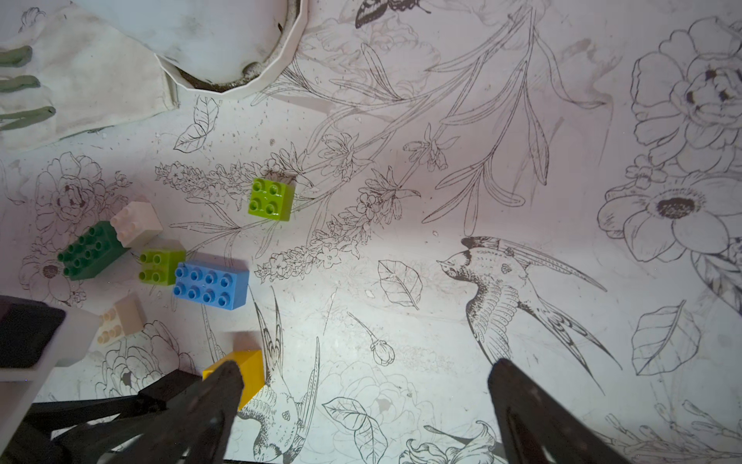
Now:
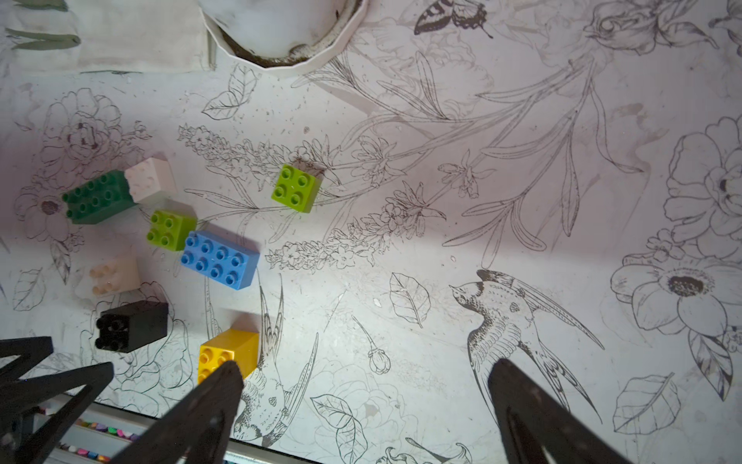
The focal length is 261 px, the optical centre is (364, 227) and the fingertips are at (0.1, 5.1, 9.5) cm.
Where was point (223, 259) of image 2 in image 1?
[213, 282]
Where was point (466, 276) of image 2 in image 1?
[451, 248]
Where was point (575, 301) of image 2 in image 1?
[566, 248]
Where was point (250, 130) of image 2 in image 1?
[220, 155]
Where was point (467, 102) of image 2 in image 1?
[418, 79]
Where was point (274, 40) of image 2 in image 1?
[226, 65]
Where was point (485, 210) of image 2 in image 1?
[457, 179]
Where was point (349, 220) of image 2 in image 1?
[328, 218]
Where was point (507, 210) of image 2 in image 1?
[478, 173]
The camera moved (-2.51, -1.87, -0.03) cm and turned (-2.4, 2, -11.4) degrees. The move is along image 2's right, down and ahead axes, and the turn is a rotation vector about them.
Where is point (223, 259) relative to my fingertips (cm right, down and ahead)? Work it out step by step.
Same point in image 1: (213, 282)
Lens distortion: small
With the camera's turn undone = (213, 282) rotated by (2.4, -2, 11.4) degrees = (195, 240)
Parallax in x = 195 − 223 = -28 px
Pixels from centre = 195 − 364 = -169 px
Depth = (focal length × move right − pixels from centre × move ahead) ÷ parallax = (261 × (-2.51) − (-169) × (-0.03)) ÷ (-28) = (-655.11 − 5.07) ÷ (-28) = -660.18 ÷ (-28) = 23.6 cm
Right of the camera ≈ -12.7 cm
Down from the camera ≈ 2.7 cm
Offset = (right, down, depth) − fingertips = (-12.7, 2.7, 23.6) − (0.1, 5.1, 9.5) = (-12.8, -2.4, 14.1) cm
Would the fingertips close on that exact spot? no
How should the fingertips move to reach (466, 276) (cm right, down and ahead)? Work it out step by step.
Same point in image 1: (451, 248)
Lens distortion: small
With the camera's turn undone = (451, 248) rotated by (2.4, -2, 11.4) degrees = (436, 253)
Parallax in x = 436 − 466 = -30 px
Pixels from centre = 436 − 364 = 72 px
Depth = (focal length × move right − pixels from centre × move ahead) ÷ parallax = (261 × (-2.51) − 72 × (-0.03)) ÷ (-30) = (-655.11 − (-2.16)) ÷ (-30) = -652.95 ÷ (-30) = 21.8 cm
Right of the camera ≈ 8.5 cm
Down from the camera ≈ 3.9 cm
Offset = (right, down, depth) − fingertips = (8.5, 3.9, 21.8) − (0.1, 5.1, 9.5) = (8.4, -1.2, 12.3) cm
Would the fingertips close on that exact spot? no
